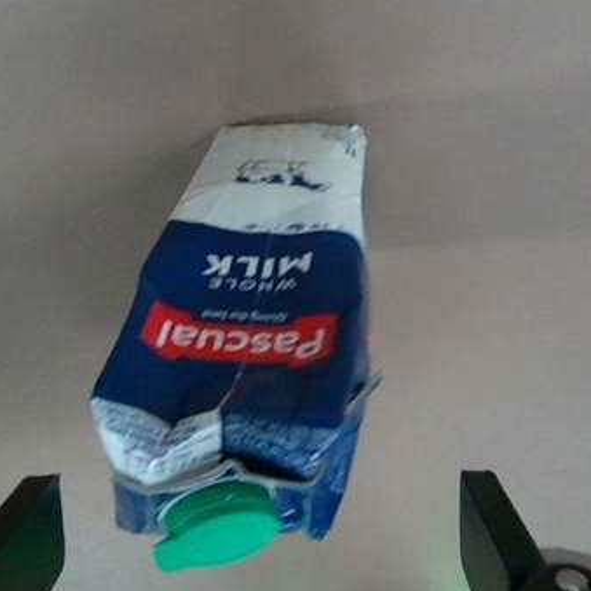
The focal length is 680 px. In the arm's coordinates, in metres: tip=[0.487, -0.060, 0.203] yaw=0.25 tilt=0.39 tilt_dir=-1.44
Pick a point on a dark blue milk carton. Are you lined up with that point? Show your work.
Dark blue milk carton: pixel (234, 384)
Going straight down, the gripper lands at: (263, 465)
Error right in the picture ≈ -0.007 m
Error up in the picture ≈ 0.015 m
Picture right, in the arm's axes = (cos(yaw), sin(yaw)) = (cos(0.25), sin(0.25)) = (0.969, 0.247)
Picture up, in the arm's axes = (-sin(yaw), cos(yaw)) = (-0.247, 0.969)
Move = error right × picture right + error up × picture up = -0.007 × (0.969, 0.247) + 0.015 × (-0.247, 0.969) = (-0.010, 0.013) m
Target = tip + move = (0.487, -0.060) + (-0.010, 0.013) = (0.477, -0.047) m
Length of the move = √((-0.010)² + 0.013²) = 0.016 m
Lined up (within 0.02 m)? 0.016 < 0.02, so yes
